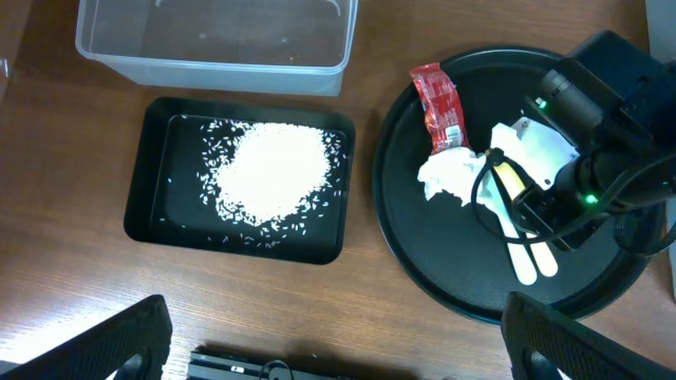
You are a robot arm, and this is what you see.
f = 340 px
For alignment with the red sauce packet, what lateral step should the arm take? -> 13.4cm right
Along the viewing direction, how far away is the red sauce packet? -> 43.5cm
